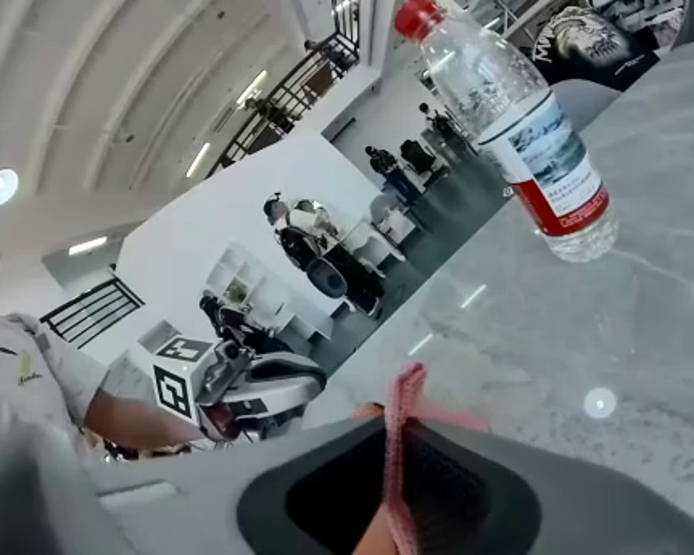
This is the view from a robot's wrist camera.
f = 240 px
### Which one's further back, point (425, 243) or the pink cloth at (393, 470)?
That's point (425, 243).

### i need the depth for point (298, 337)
About 355.0 cm from the camera.

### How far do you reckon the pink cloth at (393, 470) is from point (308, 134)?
My estimate is 371.2 cm.

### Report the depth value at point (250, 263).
Looks like 344.4 cm.

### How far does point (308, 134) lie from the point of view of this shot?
Its depth is about 314.3 cm.

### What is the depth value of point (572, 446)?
The camera is 7.6 cm from point (572, 446).

